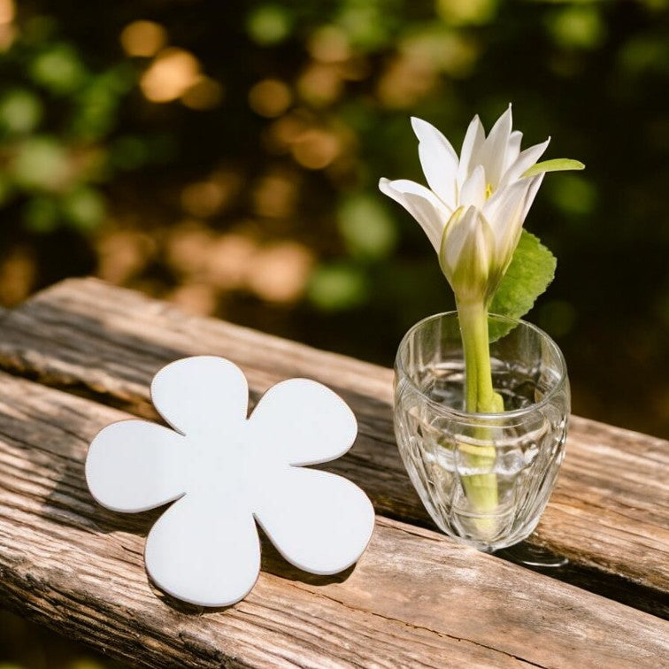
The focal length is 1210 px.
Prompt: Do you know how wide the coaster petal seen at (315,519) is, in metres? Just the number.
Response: 0.036

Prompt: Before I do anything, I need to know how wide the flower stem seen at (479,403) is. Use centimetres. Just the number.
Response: 1.2

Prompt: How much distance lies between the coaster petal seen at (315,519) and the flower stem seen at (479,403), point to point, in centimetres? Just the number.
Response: 7.3

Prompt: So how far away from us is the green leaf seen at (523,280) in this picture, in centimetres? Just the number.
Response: 43.4

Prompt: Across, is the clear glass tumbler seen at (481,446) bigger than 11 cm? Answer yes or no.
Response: No.

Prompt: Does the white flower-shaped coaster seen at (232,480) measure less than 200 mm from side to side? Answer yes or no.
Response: Yes.

